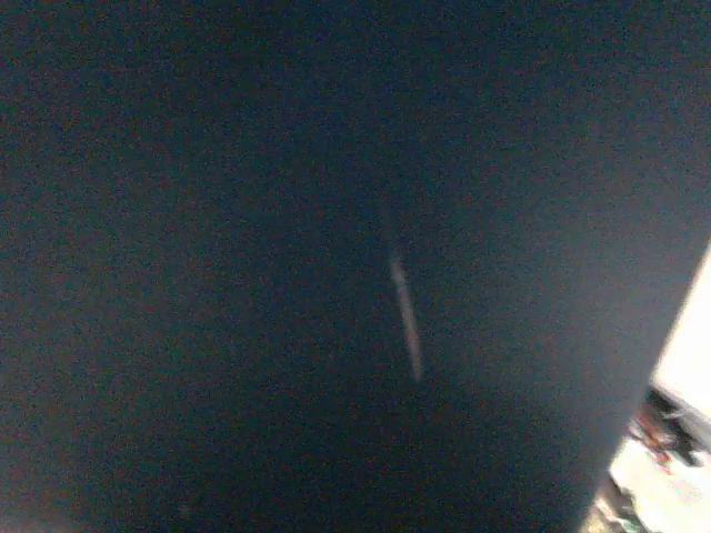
**So how far away from us is the spot at pixel [684, 398] in this picture?**
28.7cm.

**Give me the range from the camera to the spot at pixel [676, 410].**
31.7cm.

**What is the depth value of the spot at pixel [689, 402]?**
28.5cm.

**dist the spot at pixel [676, 410] to the spot at pixel [684, 398]?**
3.8cm.

